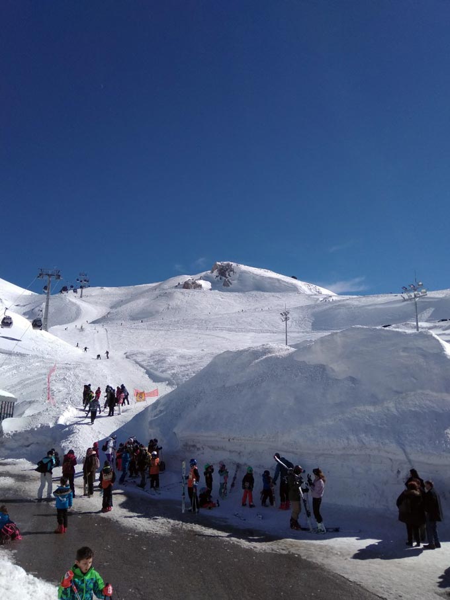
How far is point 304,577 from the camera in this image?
7527 millimetres

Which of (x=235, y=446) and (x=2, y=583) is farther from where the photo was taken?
(x=235, y=446)

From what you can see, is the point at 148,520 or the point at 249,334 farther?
the point at 249,334

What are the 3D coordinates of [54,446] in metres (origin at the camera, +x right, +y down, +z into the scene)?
(-7.21, 6.21, 18.38)

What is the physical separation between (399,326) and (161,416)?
48774mm

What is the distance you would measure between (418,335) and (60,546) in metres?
12.1

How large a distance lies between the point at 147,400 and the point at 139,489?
46.3ft

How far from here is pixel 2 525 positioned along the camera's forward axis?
873 cm

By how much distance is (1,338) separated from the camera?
41.6 metres

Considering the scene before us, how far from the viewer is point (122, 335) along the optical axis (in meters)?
68.6

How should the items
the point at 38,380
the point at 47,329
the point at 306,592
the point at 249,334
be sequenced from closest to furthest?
the point at 306,592 → the point at 38,380 → the point at 47,329 → the point at 249,334

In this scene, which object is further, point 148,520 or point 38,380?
point 38,380

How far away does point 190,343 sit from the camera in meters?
58.2

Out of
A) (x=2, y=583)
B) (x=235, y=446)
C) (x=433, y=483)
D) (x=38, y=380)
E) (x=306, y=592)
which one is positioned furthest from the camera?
(x=38, y=380)

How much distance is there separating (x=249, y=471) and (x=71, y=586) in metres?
7.73

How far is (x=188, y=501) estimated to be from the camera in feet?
42.1

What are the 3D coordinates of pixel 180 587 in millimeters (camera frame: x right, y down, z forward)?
(-721, 4633, 7008)

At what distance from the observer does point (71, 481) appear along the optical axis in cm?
1221

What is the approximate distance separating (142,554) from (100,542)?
116cm

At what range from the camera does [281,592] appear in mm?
6941

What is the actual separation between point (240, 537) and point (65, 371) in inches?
986

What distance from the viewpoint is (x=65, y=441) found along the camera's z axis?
1825 centimetres

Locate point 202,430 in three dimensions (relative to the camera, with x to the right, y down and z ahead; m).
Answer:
(-0.76, 4.47, 14.81)
